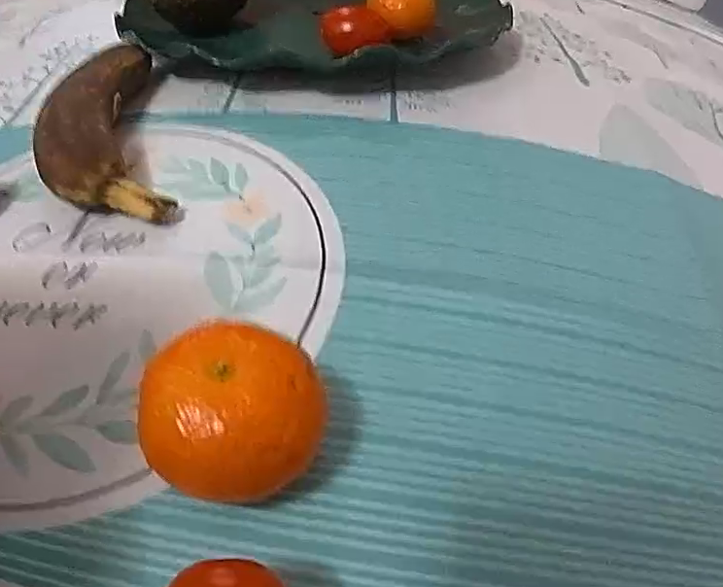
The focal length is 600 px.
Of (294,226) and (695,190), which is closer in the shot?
(294,226)

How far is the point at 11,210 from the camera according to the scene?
9.03 inches

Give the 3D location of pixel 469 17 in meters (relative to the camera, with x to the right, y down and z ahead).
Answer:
(0.074, -0.174, 0.340)

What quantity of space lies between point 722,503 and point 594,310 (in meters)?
0.078

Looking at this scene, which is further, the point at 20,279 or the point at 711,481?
the point at 20,279

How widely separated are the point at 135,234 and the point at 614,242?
187 mm

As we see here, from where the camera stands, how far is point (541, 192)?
24.5cm

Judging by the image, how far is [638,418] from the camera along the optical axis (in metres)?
0.171

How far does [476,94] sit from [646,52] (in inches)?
8.16

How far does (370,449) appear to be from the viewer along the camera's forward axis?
0.157 meters

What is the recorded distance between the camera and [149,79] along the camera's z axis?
0.308 m

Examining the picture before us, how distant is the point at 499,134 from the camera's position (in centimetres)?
27.6

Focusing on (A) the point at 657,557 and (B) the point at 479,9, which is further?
(B) the point at 479,9

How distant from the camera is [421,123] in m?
0.276

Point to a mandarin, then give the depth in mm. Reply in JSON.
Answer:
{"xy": [231, 408], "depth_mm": 125}

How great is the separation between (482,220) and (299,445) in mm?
132

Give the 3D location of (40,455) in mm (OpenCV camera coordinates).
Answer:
(-92, 44, 149)

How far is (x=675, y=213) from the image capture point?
250mm
